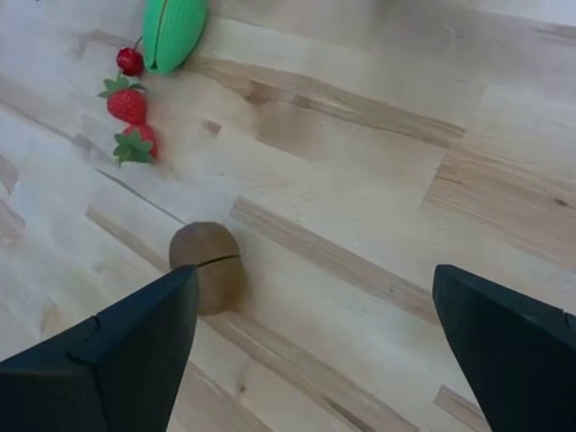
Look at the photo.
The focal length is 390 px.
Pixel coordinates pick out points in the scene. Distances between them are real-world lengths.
How much is the distance from the point at <240, 165> to the point at <538, 330>? Reply in plain English.
Answer: 259 millimeters or so.
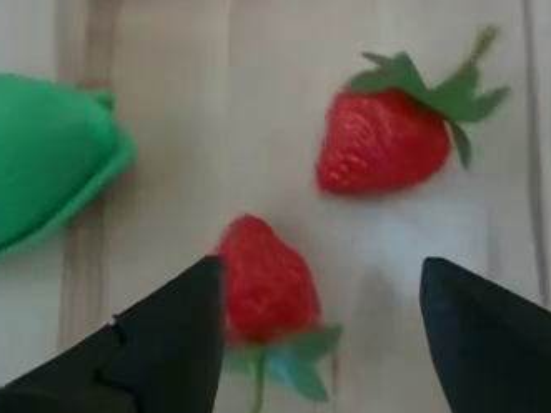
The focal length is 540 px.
How much is the distance from the point at <298, 330> to the point at <423, 92>? Reply in plain English.
Answer: 62 millimeters or so.
